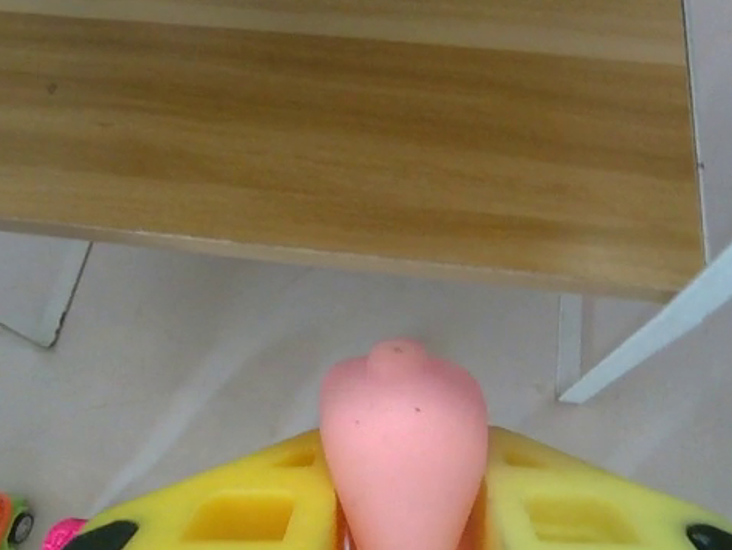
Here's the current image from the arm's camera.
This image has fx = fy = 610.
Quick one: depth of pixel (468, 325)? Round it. Roughly 33 cm.
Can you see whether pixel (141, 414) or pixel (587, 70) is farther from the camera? Pixel (141, 414).
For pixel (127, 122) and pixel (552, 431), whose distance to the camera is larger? Pixel (552, 431).
